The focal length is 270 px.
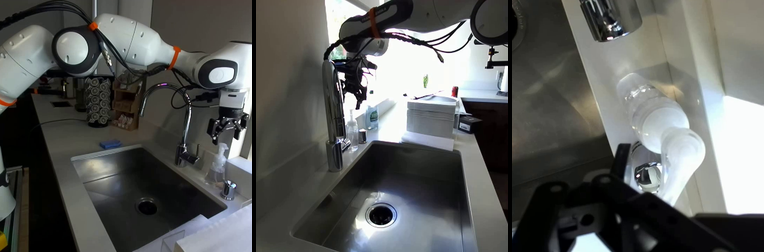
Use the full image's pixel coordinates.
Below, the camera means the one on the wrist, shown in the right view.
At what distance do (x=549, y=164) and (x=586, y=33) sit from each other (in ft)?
0.939

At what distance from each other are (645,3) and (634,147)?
0.172 meters

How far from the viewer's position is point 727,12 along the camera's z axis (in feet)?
0.658

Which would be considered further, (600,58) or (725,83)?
(600,58)

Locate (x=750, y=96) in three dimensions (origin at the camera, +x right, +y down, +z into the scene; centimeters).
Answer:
(8.6, -2.2, 20.2)

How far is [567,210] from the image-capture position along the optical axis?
0.102 meters

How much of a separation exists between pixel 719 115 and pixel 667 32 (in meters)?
0.112

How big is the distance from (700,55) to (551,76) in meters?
0.322

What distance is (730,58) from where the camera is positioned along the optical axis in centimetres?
21.6

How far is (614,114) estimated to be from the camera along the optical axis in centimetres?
33.9

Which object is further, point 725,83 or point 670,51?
point 670,51

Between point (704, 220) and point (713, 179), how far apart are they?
20.9 centimetres

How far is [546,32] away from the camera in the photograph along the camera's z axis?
0.465 m

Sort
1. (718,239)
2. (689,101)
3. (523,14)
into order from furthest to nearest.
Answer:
(523,14), (689,101), (718,239)

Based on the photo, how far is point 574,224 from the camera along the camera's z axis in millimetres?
114

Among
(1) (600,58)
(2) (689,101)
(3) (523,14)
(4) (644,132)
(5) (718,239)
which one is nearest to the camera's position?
(5) (718,239)

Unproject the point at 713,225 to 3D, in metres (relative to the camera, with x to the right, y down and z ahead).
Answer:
(0.025, 0.033, 0.090)

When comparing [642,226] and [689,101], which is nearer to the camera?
[642,226]

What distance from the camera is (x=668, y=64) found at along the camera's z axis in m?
0.335

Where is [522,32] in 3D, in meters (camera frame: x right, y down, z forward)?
(-0.191, -0.155, 0.461)

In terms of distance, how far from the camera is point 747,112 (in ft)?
0.834

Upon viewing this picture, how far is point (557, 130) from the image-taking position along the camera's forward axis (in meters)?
0.502

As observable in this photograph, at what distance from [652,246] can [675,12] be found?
0.217 metres
